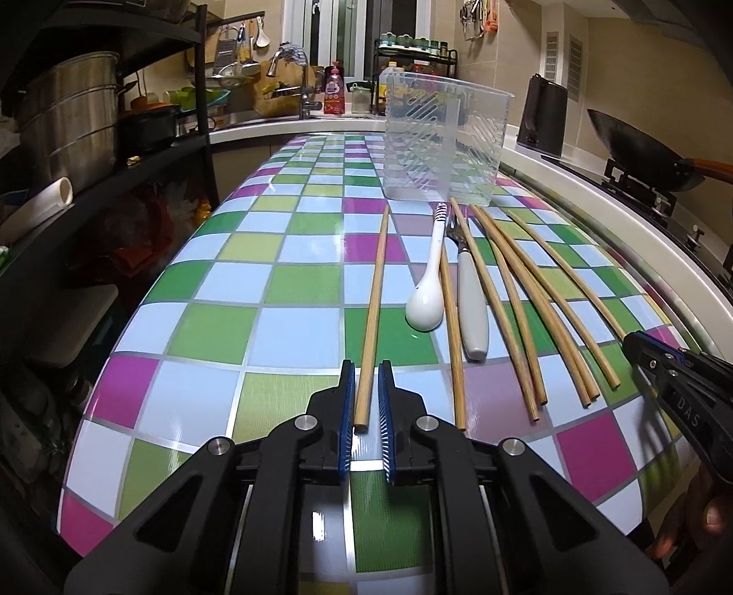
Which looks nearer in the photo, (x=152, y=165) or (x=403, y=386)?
(x=403, y=386)

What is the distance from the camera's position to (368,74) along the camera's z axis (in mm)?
1127

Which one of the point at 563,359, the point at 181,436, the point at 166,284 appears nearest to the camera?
the point at 181,436

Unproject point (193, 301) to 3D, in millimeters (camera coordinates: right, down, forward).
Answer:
(-116, 3, 161)

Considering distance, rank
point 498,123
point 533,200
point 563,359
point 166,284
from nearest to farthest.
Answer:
point 563,359
point 166,284
point 498,123
point 533,200

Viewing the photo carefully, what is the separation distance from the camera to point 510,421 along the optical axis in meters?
0.110

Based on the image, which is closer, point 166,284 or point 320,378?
point 320,378

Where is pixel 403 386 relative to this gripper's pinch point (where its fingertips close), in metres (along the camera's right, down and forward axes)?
(0.017, 0.007, -0.003)

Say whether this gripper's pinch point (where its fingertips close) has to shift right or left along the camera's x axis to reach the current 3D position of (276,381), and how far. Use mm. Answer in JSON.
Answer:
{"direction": "left", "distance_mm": 43}

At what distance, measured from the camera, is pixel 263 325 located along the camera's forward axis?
15.2 cm

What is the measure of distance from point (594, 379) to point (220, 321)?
9.09 inches

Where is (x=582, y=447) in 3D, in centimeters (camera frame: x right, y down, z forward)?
(10.6, 7.4, 9.4)

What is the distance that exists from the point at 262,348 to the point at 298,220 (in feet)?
0.513

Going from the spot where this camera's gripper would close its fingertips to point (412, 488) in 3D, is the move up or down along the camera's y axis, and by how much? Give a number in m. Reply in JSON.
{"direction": "down", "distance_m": 0.039}

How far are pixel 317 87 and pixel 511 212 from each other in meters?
1.229

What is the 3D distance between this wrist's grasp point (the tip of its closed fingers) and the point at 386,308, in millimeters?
50

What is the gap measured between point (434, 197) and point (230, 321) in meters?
0.268

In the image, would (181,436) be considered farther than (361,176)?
No

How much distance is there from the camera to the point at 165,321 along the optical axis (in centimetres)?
14.6

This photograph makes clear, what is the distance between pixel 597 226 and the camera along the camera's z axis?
0.304m

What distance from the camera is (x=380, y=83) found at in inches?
38.87

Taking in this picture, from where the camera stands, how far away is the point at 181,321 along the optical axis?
0.482ft

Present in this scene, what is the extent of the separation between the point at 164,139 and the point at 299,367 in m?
0.823

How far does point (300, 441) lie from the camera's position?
69mm

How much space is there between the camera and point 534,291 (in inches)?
6.97

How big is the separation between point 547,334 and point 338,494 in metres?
0.151

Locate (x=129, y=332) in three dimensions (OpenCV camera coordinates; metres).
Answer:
(-0.156, 0.023, 0.135)
